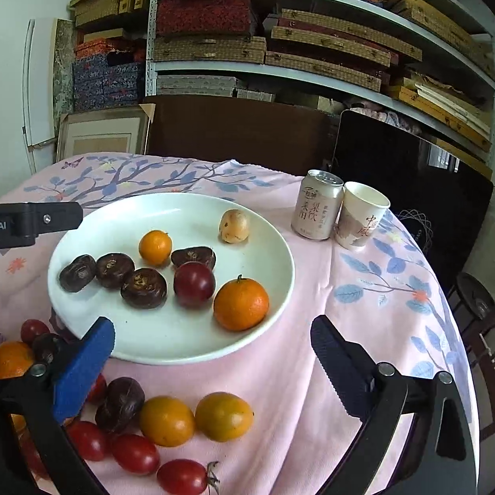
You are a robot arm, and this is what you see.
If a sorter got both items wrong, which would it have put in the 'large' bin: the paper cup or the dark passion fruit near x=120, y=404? the dark passion fruit
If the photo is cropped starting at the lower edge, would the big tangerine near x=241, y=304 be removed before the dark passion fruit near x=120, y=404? no
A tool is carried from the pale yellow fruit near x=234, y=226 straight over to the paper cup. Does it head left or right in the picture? right
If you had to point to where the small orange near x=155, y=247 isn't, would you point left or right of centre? right
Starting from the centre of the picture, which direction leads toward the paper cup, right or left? right
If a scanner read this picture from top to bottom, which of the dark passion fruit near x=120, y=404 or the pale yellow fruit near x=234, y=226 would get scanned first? the pale yellow fruit
